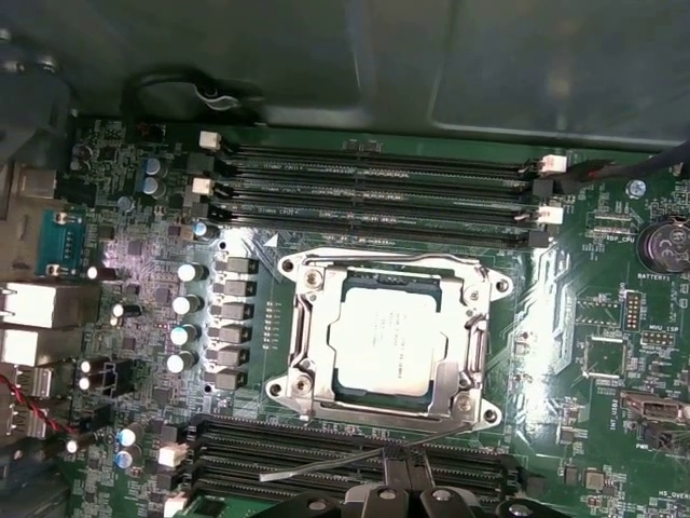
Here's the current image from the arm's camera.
How long would a straight line from the green board at column 573, row 312 to the cpu cover at column 473, row 323 be, in centimeters?

4.4

How long would a straight line from point column 446, row 94 to point column 215, row 66 be, in centimeters?

8.4

How long would a straight line from point column 110, row 322 to point column 587, row 280 be, in centimeters?

21.7

How long would a straight line from point column 495, row 359 to point column 270, row 351 be, in centimeters?

9.9

Guess how far the green board at column 573, row 312 is from the lens. Report lengths in centimeters.

18.1

Of point column 495, row 359 and point column 215, row 66, which has the smaller depth?

point column 215, row 66

